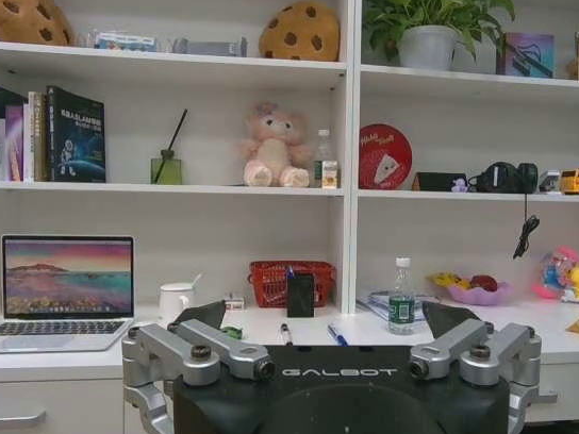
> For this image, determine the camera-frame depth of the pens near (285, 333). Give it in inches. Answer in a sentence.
The camera sees the pens near (285, 333) at a depth of 37.2 inches.
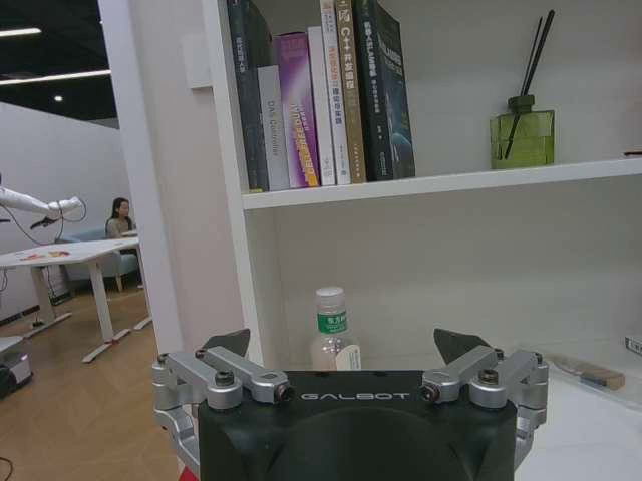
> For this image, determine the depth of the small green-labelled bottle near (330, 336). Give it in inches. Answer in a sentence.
The camera sees the small green-labelled bottle near (330, 336) at a depth of 21.3 inches.
